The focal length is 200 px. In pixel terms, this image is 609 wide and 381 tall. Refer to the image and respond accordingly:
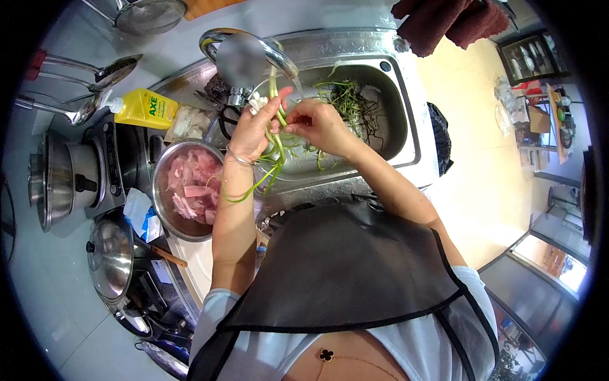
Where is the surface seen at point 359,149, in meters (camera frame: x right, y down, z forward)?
(0.087, -0.066, 0.264)

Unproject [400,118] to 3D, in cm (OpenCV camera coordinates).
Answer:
(31.2, -23.6, 50.5)

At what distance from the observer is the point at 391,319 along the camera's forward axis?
0.143 metres

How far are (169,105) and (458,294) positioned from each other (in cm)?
69.6

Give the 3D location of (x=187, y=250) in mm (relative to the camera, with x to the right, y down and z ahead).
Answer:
(-432, 212, 646)

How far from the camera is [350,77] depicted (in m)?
0.568

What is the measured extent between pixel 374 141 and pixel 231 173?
52.9 cm

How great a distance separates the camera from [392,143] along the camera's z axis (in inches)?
22.74

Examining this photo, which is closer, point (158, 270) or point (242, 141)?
point (242, 141)

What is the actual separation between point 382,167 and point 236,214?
240mm

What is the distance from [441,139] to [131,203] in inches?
54.57

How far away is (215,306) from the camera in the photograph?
215 millimetres

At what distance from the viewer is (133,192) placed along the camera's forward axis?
0.468m

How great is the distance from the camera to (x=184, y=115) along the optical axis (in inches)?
17.63

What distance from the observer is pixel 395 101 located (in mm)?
498

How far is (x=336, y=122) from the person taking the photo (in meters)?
0.255

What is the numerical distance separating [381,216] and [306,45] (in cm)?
49.1

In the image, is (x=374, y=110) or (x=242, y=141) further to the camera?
(x=374, y=110)

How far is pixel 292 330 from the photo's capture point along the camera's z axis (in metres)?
0.160

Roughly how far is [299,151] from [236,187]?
38.6 cm
